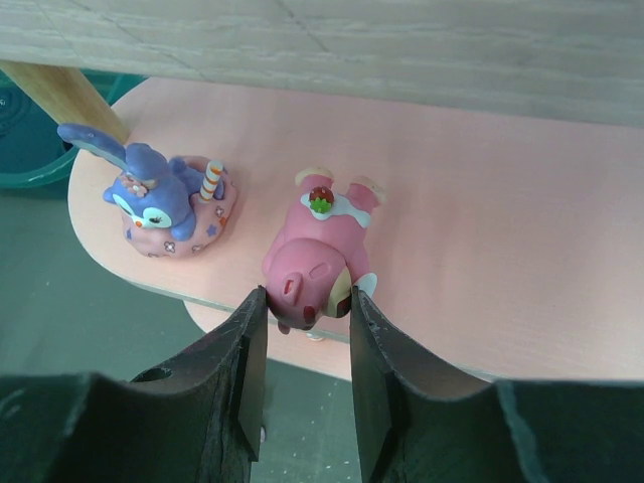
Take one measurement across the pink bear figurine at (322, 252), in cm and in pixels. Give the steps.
Actual size ~ 3.8 cm
Edge pixels: (271, 247), (367, 257)
Apparent size = sqrt((367 - 271)**2 + (257 - 247)**2) = 97 px
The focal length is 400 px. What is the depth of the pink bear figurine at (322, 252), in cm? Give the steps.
Distance = focal length * actual size / apparent size = 400 * 3.8 / 97 = 15.7 cm
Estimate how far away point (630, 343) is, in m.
0.17
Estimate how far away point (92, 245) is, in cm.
22.8
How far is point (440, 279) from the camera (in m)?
0.19
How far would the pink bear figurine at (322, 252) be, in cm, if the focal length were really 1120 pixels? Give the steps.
Distance = focal length * actual size / apparent size = 1120 * 3.8 / 97 = 43.9 cm
